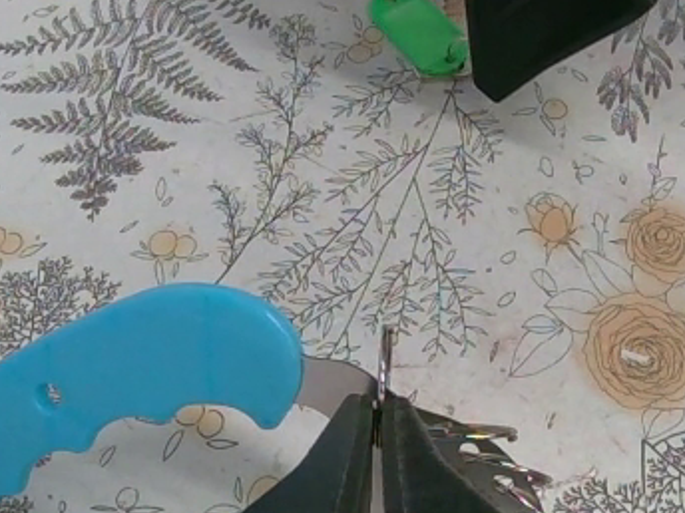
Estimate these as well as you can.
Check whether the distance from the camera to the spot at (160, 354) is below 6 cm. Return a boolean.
false

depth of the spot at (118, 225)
27.2 cm

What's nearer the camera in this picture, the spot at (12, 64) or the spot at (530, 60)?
the spot at (530, 60)

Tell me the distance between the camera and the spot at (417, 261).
26.0 cm

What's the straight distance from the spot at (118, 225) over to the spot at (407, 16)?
13.3 cm

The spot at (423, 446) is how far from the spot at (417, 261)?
15.0 cm

